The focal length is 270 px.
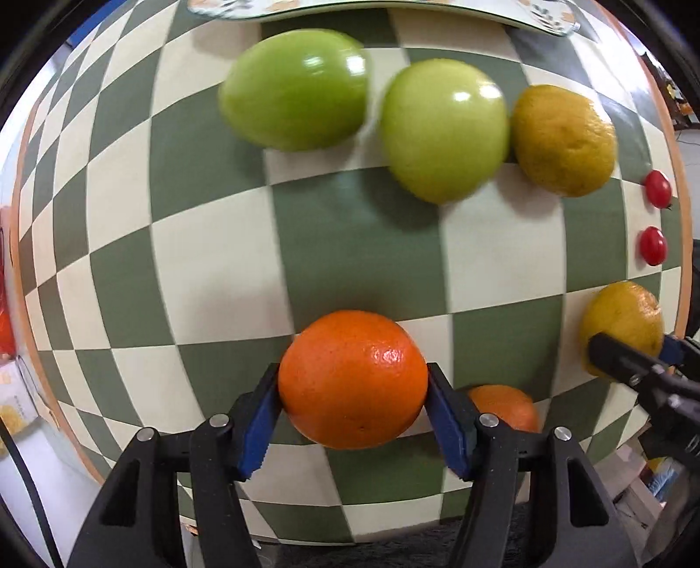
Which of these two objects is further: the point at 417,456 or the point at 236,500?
the point at 417,456

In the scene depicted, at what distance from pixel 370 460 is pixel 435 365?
8.9cm

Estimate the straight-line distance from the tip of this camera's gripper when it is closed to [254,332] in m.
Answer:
0.053

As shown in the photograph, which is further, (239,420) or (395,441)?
(395,441)

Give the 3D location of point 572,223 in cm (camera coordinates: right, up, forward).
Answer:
(12.9, 4.3, 11.3)

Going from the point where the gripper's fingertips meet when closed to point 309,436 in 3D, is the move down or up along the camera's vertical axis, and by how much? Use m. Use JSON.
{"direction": "down", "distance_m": 0.020}

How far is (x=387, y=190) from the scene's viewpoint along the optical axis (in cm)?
11.5

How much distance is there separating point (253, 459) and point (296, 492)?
5.54 inches

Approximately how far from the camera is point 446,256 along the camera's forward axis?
0.121 meters

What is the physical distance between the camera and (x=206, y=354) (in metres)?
0.137

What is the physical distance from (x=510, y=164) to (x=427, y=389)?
118mm

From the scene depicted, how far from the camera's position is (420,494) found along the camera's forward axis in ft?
0.526

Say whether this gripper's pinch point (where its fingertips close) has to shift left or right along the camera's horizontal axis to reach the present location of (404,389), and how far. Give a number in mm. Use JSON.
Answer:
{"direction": "right", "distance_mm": 19}

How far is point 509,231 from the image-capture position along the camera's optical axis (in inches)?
4.61

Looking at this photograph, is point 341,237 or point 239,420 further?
point 341,237

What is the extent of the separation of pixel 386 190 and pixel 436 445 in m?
0.152

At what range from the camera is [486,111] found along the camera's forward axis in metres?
0.065

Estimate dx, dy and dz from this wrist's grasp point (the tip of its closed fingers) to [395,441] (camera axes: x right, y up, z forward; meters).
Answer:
(0.027, -0.054, 0.016)

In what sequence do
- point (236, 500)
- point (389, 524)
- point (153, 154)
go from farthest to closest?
point (389, 524) > point (153, 154) > point (236, 500)

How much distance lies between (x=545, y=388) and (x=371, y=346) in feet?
0.453

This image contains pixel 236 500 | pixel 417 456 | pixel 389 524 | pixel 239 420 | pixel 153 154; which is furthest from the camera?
pixel 389 524

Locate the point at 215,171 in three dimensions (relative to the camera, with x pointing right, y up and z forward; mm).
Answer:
(-71, 64, 115)

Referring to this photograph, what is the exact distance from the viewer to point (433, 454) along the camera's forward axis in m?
0.149

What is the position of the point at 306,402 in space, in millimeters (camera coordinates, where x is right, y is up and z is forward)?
(-16, -37, 89)

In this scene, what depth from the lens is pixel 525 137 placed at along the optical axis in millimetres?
76

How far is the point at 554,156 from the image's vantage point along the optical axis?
7.1cm

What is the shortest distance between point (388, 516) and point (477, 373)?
151 mm
